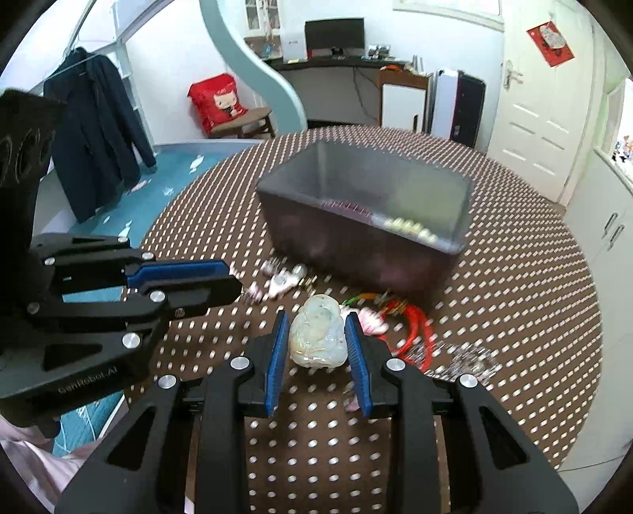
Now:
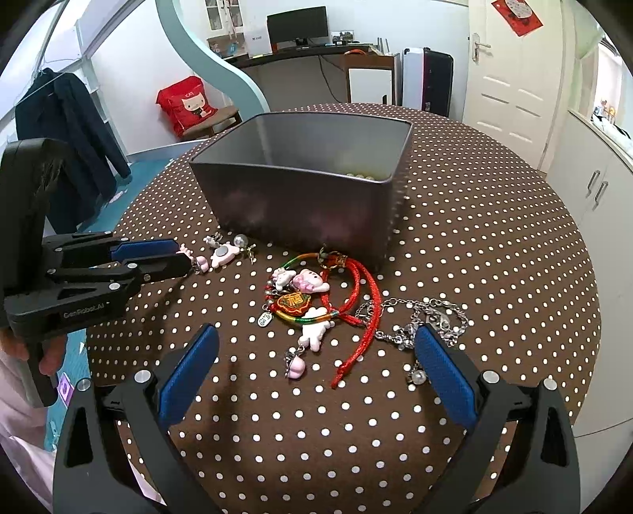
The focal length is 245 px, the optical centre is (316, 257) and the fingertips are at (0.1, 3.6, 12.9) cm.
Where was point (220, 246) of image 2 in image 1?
[277, 274]
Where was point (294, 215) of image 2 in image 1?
[356, 257]
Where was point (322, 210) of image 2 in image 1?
[386, 259]
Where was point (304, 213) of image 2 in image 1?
[367, 257]
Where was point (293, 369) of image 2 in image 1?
[352, 404]
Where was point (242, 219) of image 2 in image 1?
[301, 249]
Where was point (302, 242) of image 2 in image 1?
[361, 281]
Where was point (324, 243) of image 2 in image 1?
[386, 287]
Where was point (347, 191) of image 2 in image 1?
[413, 250]
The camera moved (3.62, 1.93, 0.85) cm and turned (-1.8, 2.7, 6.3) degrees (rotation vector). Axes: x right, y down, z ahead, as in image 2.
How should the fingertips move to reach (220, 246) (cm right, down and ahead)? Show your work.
Same point in image 1: (277, 274)
Lens distortion: too large to triangulate
Depth by eye ≈ 18.4 cm
Right of the camera ≈ -7.7 cm
Down from the camera ≈ -0.9 cm
From the fingertips = (right, down, depth) − fingertips = (-7.7, -0.9, 18.4) − (0.1, 3.6, 12.9) = (-7.8, -4.5, 5.5) cm
Would the fingertips close on that exact spot? no
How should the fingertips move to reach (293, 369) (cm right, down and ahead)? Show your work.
Same point in image 1: (352, 404)
Lens distortion: too large to triangulate
Depth by eye ≈ 11.4 cm
Right of the camera ≈ -1.2 cm
Down from the camera ≈ 5.7 cm
From the fingertips = (right, down, depth) − fingertips = (-1.2, 5.7, 11.4) − (0.1, 3.6, 12.9) = (-1.3, 2.1, -1.5) cm
Would the fingertips close on that exact spot? maybe
